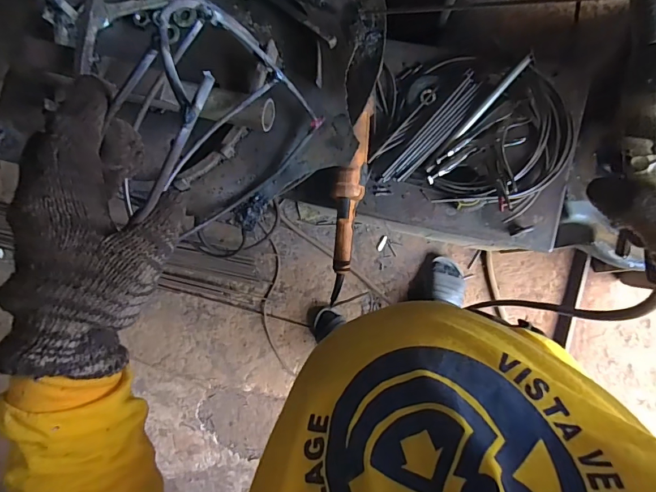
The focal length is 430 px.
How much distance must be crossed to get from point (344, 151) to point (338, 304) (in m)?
0.873

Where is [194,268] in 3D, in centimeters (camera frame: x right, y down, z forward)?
(-41.3, 6.8, 133.1)

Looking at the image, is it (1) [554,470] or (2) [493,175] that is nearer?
(1) [554,470]

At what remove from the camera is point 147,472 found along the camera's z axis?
29.5cm

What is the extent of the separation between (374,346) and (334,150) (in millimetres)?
225

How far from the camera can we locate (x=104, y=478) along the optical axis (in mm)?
264

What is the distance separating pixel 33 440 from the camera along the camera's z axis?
245 mm

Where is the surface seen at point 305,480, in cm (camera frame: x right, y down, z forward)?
(-1.3, 14.0, 25.6)

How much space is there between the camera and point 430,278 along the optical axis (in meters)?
1.269

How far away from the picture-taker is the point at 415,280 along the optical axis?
1.273 m

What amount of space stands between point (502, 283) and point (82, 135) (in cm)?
120.2

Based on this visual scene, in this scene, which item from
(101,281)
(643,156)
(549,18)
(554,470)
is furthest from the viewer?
(549,18)

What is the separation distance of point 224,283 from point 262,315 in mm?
153

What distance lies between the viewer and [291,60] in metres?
0.470

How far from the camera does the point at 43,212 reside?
9.37 inches

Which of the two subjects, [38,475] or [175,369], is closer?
[38,475]

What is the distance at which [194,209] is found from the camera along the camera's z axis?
466 millimetres

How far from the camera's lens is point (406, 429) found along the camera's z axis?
0.245 metres

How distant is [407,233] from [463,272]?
197 mm

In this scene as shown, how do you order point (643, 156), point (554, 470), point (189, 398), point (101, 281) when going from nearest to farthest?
point (554, 470) < point (101, 281) < point (643, 156) < point (189, 398)

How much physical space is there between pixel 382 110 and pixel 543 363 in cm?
58.2

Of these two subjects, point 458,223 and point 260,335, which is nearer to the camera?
point 458,223

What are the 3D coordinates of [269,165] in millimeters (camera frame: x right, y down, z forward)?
(-64, -87, 464)
